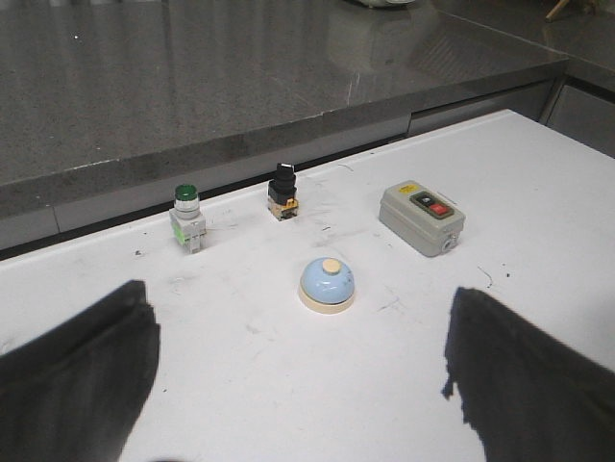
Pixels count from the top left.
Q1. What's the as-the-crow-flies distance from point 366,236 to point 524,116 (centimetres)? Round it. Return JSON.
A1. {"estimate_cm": 57}

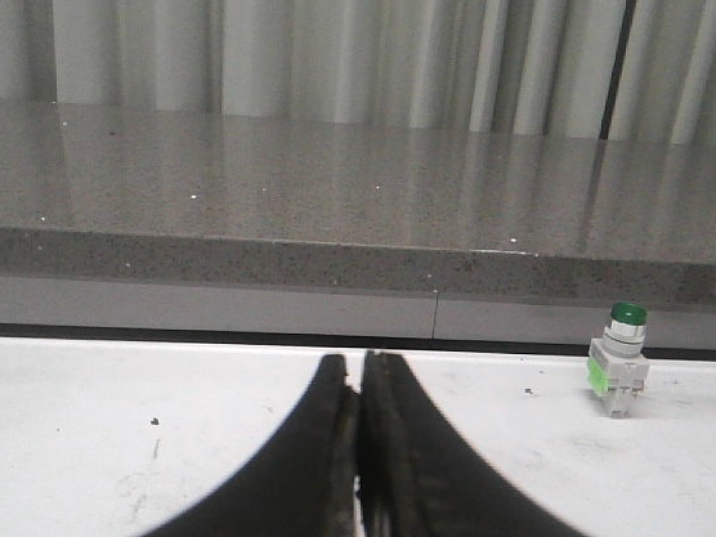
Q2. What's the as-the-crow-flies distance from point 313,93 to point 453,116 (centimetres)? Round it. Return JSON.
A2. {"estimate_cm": 25}

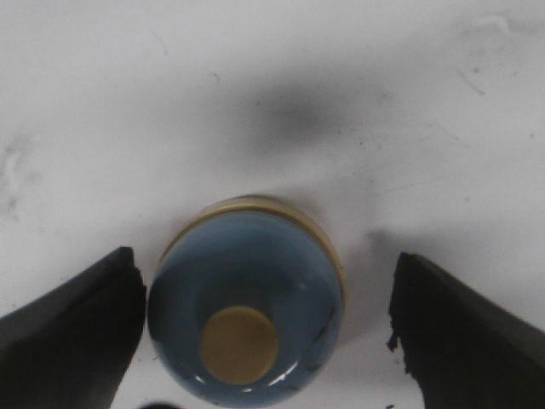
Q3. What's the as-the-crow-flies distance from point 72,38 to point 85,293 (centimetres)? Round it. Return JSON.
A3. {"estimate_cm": 10}

